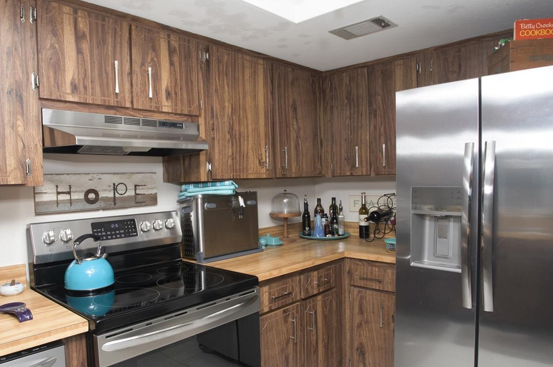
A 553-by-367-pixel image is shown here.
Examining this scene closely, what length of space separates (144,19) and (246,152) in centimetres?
96

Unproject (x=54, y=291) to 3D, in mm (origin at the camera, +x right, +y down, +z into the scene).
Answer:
(-977, 476, 1684)

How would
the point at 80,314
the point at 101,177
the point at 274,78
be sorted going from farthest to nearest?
the point at 274,78 → the point at 101,177 → the point at 80,314

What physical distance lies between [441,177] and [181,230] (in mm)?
1423

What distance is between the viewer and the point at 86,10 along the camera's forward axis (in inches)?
70.7

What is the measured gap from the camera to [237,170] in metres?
2.52

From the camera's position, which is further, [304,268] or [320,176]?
[320,176]

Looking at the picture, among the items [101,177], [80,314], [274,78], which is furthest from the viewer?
[274,78]

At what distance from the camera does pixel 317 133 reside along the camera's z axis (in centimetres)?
323

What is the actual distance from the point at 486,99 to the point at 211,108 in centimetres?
138

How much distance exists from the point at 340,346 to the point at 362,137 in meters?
1.45

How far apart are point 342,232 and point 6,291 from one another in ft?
7.59

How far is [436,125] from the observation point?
79.7 inches

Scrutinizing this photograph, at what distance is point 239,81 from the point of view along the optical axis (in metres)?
2.54

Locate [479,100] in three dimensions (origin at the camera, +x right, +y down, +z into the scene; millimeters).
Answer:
(889, -364, 1915)

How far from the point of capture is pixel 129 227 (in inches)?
83.9

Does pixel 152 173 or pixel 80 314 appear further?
pixel 152 173

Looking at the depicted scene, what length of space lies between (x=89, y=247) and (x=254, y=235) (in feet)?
3.32

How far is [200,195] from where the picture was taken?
2285mm

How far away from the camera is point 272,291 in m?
2.13

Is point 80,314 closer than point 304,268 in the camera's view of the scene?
Yes

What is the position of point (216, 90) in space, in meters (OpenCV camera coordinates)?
(-0.36, -0.55, 2.39)

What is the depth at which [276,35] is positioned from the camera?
239 centimetres
